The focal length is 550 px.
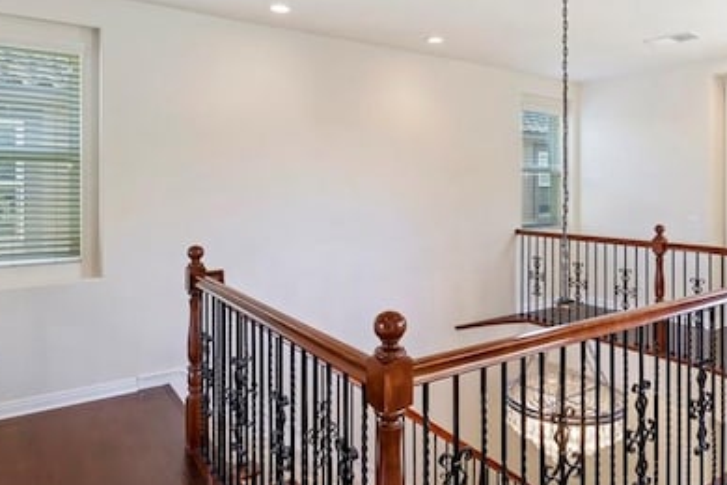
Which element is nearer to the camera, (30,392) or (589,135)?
(30,392)

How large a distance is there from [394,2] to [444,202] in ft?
7.62

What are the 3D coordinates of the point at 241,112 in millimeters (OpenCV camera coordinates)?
(-956, -1043, 4431)

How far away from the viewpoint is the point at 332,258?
499 cm

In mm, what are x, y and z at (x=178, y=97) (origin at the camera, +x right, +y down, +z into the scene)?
(-1360, -1085, 4169)

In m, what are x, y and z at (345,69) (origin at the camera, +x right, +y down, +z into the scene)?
(-0.15, -1.56, 4.87)

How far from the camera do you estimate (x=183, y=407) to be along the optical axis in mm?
3884

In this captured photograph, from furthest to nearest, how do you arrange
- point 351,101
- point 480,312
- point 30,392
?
point 480,312, point 351,101, point 30,392

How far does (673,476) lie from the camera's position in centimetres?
435

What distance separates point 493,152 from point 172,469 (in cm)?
430

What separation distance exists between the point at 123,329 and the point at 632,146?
5.44 m

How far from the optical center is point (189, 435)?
3.28 meters

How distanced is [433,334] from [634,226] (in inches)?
107

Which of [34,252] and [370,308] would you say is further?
[370,308]

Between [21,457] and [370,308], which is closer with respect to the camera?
[21,457]

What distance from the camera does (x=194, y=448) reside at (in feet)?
10.6

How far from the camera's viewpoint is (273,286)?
15.5 ft

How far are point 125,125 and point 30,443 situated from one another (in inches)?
79.8

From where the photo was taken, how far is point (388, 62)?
5.11m

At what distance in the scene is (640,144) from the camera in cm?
597

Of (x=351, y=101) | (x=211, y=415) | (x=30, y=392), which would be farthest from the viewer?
(x=351, y=101)

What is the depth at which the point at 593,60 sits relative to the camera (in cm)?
534

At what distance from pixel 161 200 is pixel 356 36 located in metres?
2.12
